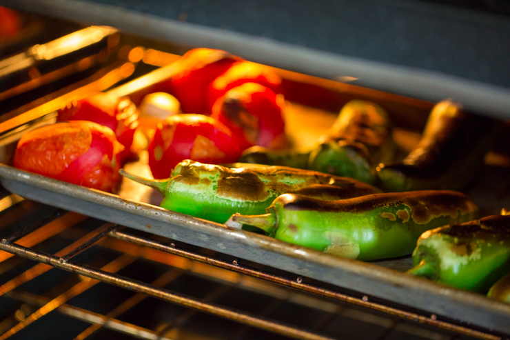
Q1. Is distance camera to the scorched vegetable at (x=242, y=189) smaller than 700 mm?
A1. Yes

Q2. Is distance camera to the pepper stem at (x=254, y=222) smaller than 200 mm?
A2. No

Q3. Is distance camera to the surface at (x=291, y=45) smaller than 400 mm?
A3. Yes

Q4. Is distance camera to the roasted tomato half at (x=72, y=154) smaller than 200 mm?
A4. No

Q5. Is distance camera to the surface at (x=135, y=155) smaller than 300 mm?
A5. No

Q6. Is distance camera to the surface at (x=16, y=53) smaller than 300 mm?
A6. No

